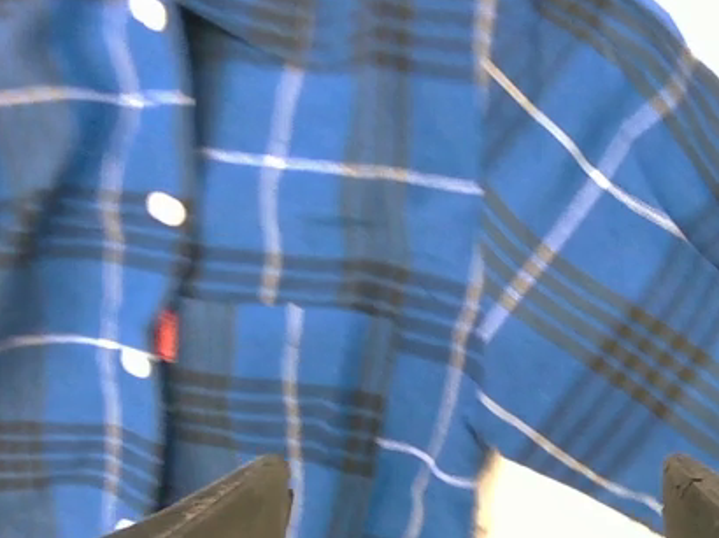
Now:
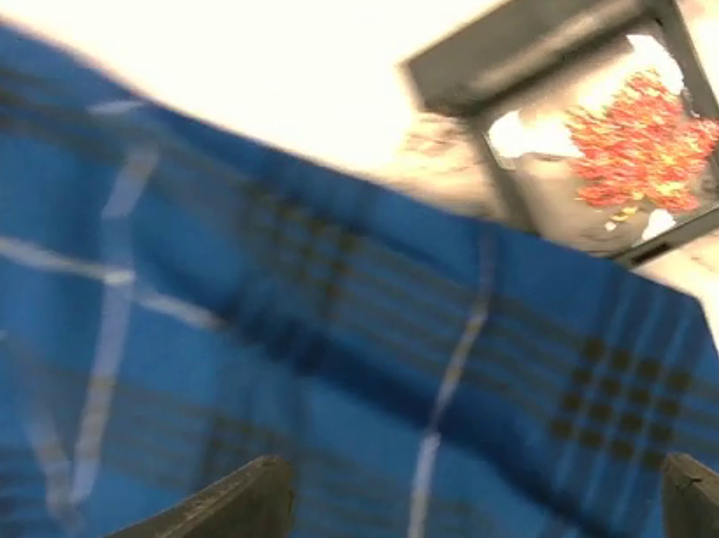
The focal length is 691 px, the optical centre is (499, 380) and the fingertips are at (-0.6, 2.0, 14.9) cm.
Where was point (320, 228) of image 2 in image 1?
out of view
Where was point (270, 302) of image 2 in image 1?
out of view
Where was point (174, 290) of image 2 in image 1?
[645, 196]
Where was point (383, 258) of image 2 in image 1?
out of view
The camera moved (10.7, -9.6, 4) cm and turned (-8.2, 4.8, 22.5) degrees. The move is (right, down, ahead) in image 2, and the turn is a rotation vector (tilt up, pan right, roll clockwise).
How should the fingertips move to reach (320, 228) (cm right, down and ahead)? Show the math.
Same point in image 1: out of view, so can't triangulate
Depth ≈ 21.6 cm
Right of the camera = (x - centre x) · depth / focal length = (320 - 499) · 21.6 / 691 = -5.6 cm
Down from the camera = (y - centre y) · depth / focal length = (228 - 380) · 21.6 / 691 = -4.8 cm
Offset = (right, down, depth) - fingertips = (-5.6, -4.8, 21.6) - (-0.6, 2.0, 14.9) = (-5.0, -6.8, 6.7) cm
Between the fingers? no
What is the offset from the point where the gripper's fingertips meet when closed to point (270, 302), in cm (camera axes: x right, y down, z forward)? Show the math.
Same point in image 1: out of view, so can't triangulate
Depth ≈ 22.3 cm
Right of the camera = (x - centre x) · depth / focal length = (270 - 499) · 22.3 / 691 = -7.4 cm
Down from the camera = (y - centre y) · depth / focal length = (302 - 380) · 22.3 / 691 = -2.5 cm
Offset = (right, down, depth) - fingertips = (-7.4, -2.5, 22.3) - (-0.6, 2.0, 14.9) = (-6.8, -4.5, 7.4) cm
Between the fingers? no
